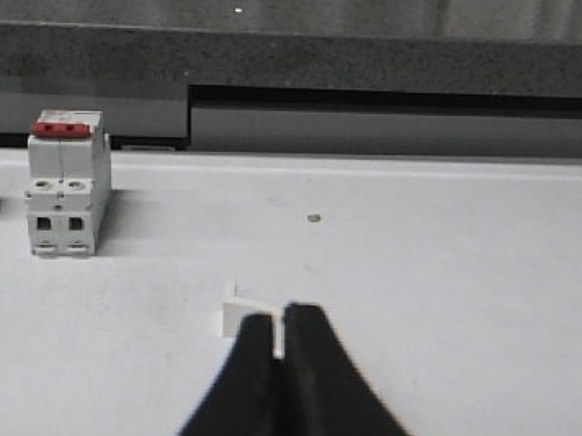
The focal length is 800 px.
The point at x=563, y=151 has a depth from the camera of 61 cm.
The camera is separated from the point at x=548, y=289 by 46 cm.
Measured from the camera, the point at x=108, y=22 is 54 cm away.
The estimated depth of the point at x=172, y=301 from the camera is 43 cm.
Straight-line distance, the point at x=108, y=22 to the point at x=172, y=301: 22 cm.
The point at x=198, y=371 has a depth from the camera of 39 cm.
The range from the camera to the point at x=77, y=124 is 45 cm.
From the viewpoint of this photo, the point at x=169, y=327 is 41 cm away.
